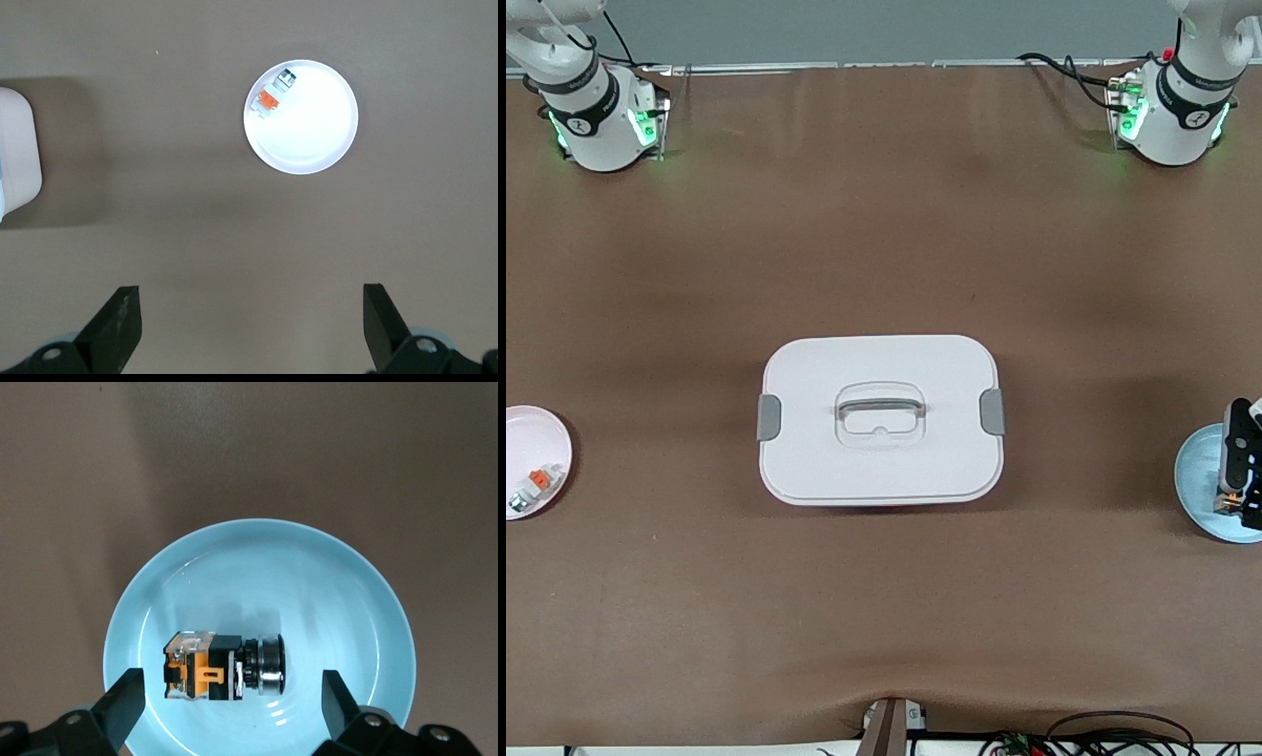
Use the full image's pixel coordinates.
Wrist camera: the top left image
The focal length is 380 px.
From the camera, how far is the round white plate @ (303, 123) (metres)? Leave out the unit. 0.624
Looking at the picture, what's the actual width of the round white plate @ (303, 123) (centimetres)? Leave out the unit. 18.4
